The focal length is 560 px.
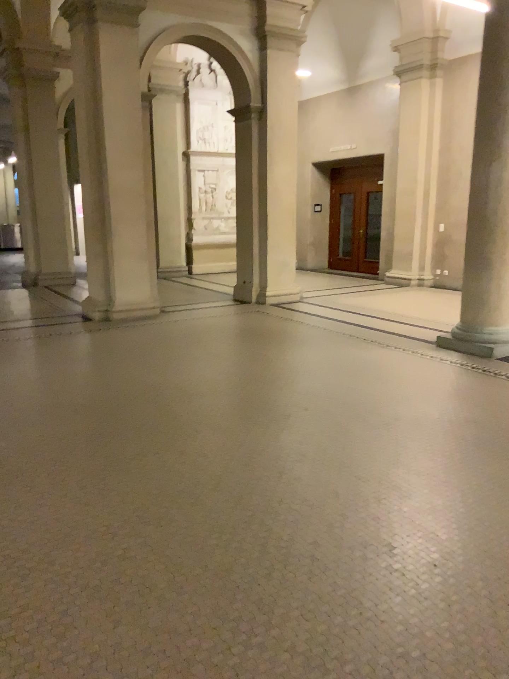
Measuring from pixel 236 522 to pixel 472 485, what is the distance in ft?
4.43

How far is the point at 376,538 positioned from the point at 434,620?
1.79 ft

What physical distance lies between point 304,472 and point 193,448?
758 mm

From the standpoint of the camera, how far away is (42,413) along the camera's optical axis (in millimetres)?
4242

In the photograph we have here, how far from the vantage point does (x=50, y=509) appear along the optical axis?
2.90 metres

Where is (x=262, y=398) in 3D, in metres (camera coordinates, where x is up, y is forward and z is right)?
(-0.53, 4.56, 0.07)

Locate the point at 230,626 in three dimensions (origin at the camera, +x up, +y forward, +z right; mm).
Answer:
(-1087, 2088, -84)

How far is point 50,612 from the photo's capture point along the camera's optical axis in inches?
84.6

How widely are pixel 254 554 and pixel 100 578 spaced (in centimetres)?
66

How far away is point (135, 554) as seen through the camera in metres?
2.51

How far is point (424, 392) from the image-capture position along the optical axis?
4672 millimetres

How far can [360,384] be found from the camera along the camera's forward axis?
4.88 m

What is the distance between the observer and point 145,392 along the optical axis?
4.70 metres

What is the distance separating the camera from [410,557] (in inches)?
97.6

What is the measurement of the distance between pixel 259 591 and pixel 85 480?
1370 millimetres

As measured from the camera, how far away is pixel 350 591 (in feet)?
7.41

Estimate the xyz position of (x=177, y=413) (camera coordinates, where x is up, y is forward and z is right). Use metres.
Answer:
(-0.61, 4.22, -0.57)

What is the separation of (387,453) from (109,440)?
71.3 inches
